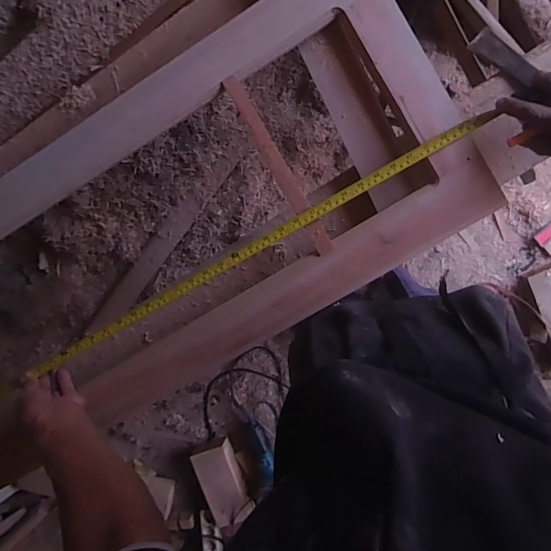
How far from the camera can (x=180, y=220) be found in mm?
1223

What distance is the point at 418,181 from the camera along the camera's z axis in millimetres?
553

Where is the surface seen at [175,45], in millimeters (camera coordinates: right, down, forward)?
(-152, -354, 637)

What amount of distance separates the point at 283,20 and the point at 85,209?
2.776 feet

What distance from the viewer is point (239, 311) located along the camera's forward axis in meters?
0.614

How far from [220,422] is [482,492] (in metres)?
1.343

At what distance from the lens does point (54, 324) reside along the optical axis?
1408mm

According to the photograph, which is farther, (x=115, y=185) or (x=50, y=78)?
(x=115, y=185)

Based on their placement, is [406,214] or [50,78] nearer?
[406,214]

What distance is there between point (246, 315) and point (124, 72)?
42.2cm

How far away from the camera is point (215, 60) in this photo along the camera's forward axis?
55.5 centimetres

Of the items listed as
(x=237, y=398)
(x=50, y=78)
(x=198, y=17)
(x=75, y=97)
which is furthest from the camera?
(x=237, y=398)

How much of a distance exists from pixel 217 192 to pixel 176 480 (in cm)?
101.4

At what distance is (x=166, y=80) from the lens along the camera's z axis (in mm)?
581

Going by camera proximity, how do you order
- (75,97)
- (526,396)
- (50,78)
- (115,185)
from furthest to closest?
(115,185)
(50,78)
(75,97)
(526,396)

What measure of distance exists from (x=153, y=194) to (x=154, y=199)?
0.58 inches

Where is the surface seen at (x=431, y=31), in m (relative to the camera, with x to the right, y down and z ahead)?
(0.294, -0.461, 0.724)

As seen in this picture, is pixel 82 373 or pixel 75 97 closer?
pixel 75 97

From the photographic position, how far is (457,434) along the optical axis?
29.9cm

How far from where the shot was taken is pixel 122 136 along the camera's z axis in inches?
24.33

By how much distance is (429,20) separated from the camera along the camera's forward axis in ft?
2.338

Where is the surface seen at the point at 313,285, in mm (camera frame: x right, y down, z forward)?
(55, 13, 595)

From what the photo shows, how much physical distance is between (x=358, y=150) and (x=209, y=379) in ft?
3.586
